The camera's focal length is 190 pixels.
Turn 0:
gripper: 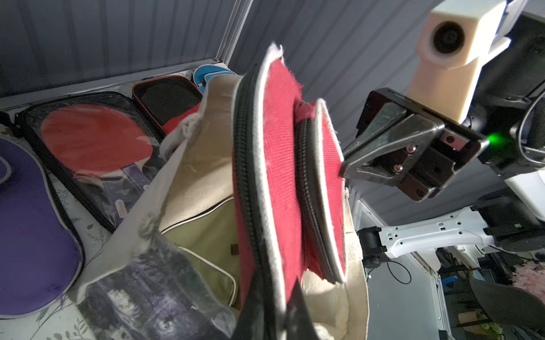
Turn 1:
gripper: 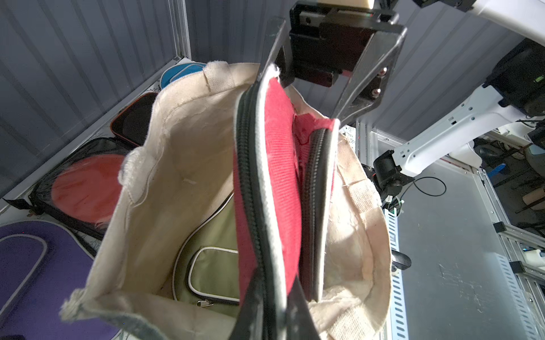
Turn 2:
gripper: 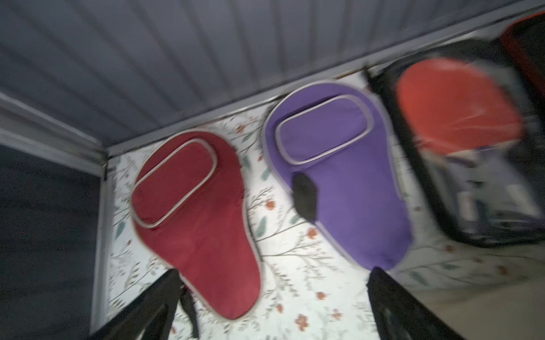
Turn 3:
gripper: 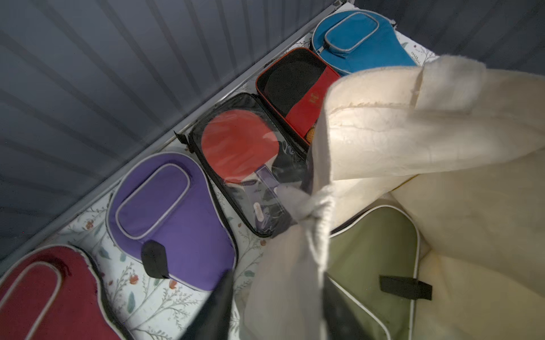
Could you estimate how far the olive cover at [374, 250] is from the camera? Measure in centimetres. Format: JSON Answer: {"estimate_cm": 30.9}
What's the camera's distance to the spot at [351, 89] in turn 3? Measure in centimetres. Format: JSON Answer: {"estimate_cm": 13.3}
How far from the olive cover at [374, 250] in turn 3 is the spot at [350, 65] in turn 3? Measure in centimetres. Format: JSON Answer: {"estimate_cm": 37.0}
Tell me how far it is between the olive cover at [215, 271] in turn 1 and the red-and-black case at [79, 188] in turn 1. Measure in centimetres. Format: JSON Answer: {"estimate_cm": 31.1}
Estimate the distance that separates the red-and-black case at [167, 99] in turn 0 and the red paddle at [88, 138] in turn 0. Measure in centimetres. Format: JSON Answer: {"estimate_cm": 18.7}
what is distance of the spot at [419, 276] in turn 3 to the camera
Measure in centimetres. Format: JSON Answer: {"estimate_cm": 28.9}
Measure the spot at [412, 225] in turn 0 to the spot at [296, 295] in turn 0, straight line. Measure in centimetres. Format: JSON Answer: {"estimate_cm": 51.5}
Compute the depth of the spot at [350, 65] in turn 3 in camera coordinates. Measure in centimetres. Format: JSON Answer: {"estimate_cm": 44.0}
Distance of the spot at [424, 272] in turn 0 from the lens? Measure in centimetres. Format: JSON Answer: {"estimate_cm": 80.2}
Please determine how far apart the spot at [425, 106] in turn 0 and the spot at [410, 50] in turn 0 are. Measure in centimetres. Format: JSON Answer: {"estimate_cm": 48.9}
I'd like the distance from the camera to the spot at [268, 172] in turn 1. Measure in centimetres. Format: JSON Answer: {"estimate_cm": 8.5}
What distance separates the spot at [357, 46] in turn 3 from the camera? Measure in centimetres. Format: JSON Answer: {"estimate_cm": 44.9}
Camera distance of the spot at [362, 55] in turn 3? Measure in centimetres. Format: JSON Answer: {"estimate_cm": 44.4}
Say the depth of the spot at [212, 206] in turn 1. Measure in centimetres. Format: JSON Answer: {"estimate_cm": 36.9}
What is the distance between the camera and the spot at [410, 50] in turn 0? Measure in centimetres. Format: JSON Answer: {"estimate_cm": 52.2}
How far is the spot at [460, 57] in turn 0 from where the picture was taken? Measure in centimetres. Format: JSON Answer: {"estimate_cm": 12.2}
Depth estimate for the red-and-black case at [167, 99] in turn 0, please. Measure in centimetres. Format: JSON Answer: {"estimate_cm": 48.2}
